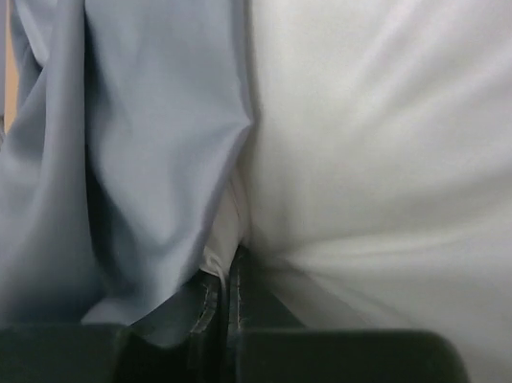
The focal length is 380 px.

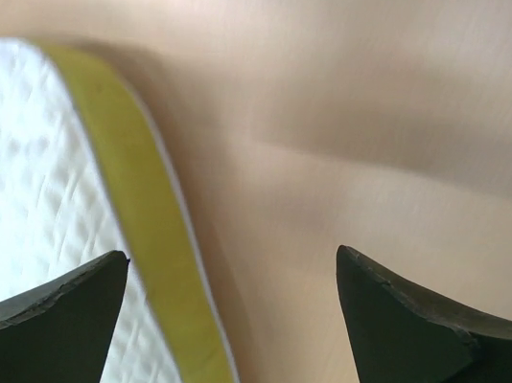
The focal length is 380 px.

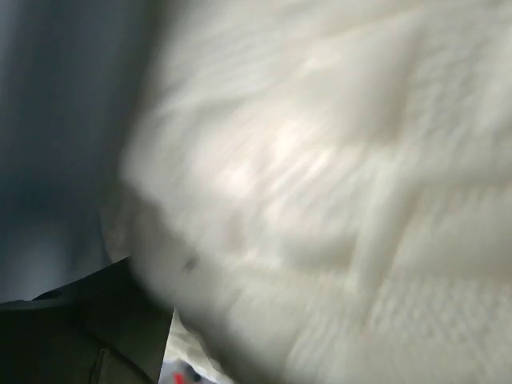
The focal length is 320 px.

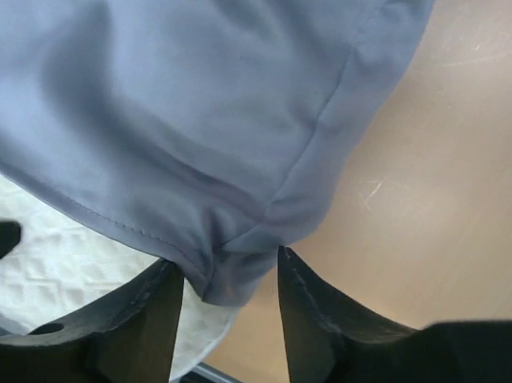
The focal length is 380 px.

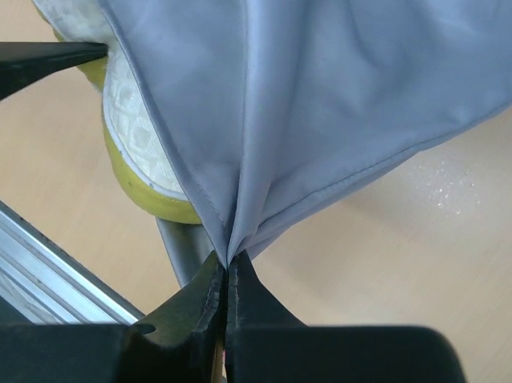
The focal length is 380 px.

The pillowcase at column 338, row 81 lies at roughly 214 millimeters from the camera.
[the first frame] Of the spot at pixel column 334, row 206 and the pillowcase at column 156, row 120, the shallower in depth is the spot at pixel column 334, row 206.
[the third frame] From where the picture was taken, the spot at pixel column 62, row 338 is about 58 millimeters away.
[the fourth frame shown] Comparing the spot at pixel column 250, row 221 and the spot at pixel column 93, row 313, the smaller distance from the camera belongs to the spot at pixel column 93, row 313.
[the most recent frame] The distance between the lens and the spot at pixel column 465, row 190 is 318 millimeters.
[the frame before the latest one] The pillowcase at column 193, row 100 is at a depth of 159 millimeters.
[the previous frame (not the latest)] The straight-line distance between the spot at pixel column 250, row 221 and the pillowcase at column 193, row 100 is 56 millimeters.
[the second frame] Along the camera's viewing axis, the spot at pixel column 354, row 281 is 126 millimeters out.
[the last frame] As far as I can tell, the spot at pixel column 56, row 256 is 415 millimeters from the camera.
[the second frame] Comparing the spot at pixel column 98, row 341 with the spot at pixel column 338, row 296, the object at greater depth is the spot at pixel column 338, row 296.
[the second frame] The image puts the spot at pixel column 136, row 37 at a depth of 190 millimeters.
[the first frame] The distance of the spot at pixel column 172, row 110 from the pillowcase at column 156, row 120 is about 9 millimeters.
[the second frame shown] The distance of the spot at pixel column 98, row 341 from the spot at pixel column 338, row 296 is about 134 millimeters.
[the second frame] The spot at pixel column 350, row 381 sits 223 millimeters from the camera.
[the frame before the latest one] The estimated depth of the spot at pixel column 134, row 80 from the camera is 161 millimeters.
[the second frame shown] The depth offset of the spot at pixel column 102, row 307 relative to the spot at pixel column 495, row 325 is 46 millimeters.
